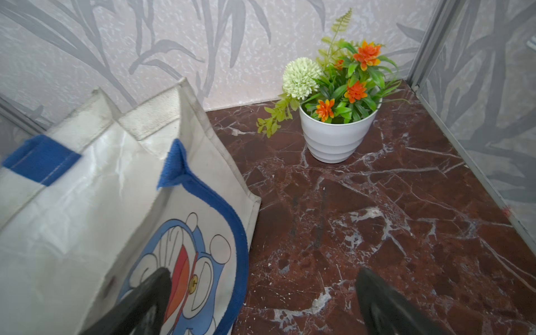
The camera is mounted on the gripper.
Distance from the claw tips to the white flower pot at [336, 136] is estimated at 25.8cm.
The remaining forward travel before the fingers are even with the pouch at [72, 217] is 9.4cm.
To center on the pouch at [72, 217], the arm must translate left.
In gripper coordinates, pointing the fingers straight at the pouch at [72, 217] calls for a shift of 20.3cm to the left and 4.5cm down.
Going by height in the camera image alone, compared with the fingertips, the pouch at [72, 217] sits higher.
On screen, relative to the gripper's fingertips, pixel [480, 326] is lower.
